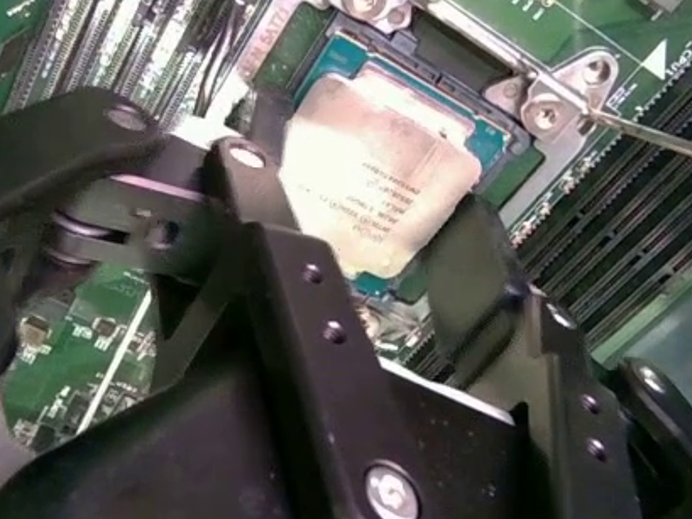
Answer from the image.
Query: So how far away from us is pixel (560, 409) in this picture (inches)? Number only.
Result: 3.7
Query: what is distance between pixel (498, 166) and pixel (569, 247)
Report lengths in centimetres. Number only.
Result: 3.2
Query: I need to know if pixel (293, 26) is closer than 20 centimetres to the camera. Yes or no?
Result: Yes
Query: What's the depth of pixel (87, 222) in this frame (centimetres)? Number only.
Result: 10.4
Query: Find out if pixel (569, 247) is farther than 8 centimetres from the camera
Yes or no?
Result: Yes
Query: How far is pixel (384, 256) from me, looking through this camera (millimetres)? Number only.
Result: 161
